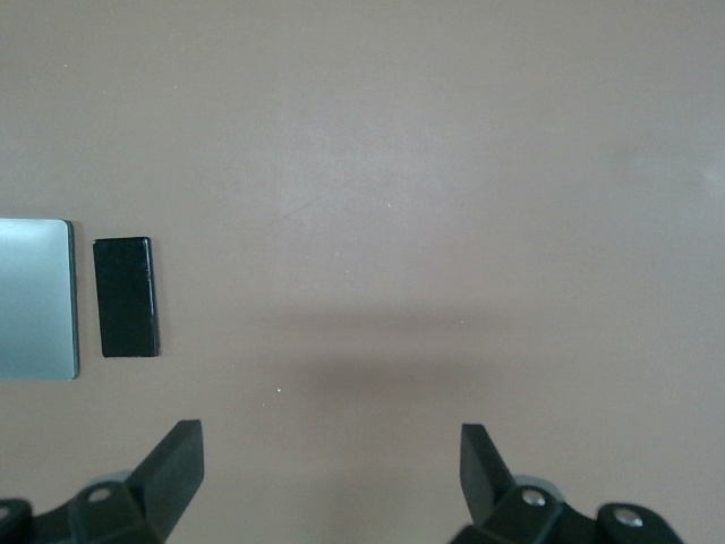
* **longest side of the slim black phone:** 6.1 inches.
* **the slim black phone breadth:** 3.0 inches.
